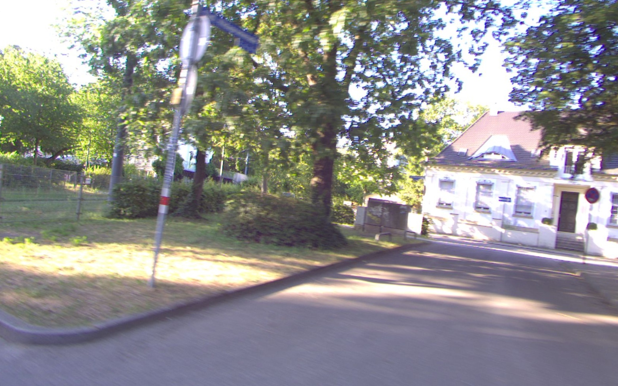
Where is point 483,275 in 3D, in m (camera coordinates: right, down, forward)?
(4.26, 1.94, 9.53)

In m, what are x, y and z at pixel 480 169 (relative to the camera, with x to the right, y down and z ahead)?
(13.09, -1.71, 29.97)

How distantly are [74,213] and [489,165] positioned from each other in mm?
27487

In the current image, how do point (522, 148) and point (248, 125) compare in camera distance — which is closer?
point (248, 125)

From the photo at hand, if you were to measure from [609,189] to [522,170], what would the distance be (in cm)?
527

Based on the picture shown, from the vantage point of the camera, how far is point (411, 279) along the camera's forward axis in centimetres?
799

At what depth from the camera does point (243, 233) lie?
982cm

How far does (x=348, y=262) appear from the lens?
28.4ft

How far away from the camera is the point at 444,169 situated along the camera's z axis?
3135 centimetres

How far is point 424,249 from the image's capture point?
46.1ft

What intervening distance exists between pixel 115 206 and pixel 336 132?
25.6 feet

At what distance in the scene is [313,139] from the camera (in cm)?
832

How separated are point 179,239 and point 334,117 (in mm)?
4522

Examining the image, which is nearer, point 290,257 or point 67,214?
point 290,257

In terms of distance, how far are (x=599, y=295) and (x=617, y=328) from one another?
3.16m

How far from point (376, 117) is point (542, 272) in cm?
657

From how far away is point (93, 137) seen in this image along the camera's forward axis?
112 feet

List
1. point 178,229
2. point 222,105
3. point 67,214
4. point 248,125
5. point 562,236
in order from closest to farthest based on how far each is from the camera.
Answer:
point 222,105 → point 248,125 → point 178,229 → point 67,214 → point 562,236

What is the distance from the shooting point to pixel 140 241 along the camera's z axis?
27.0 ft

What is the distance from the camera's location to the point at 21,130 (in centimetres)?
2363

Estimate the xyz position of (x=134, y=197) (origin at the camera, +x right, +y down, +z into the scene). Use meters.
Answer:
(-5.66, 0.13, 12.57)

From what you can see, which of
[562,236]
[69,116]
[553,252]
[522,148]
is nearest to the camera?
[553,252]

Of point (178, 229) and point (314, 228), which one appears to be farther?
point (178, 229)
